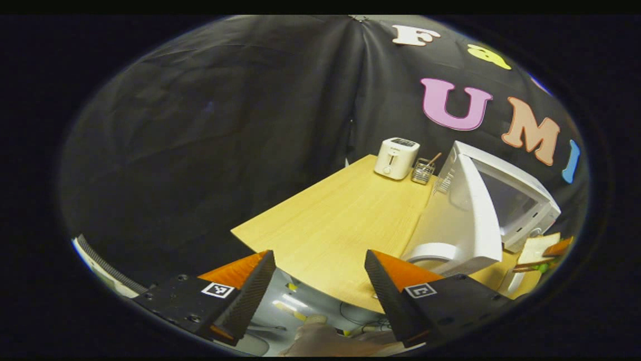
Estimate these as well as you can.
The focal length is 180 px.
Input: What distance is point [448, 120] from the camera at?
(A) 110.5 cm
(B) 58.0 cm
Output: (B)
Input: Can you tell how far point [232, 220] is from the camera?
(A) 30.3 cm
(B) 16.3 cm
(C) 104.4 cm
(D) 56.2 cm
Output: (D)
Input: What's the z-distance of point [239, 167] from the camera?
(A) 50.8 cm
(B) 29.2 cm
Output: (A)
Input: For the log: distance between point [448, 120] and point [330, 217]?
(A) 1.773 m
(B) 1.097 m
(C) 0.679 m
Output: (C)
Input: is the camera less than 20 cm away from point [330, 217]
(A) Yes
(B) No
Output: (B)
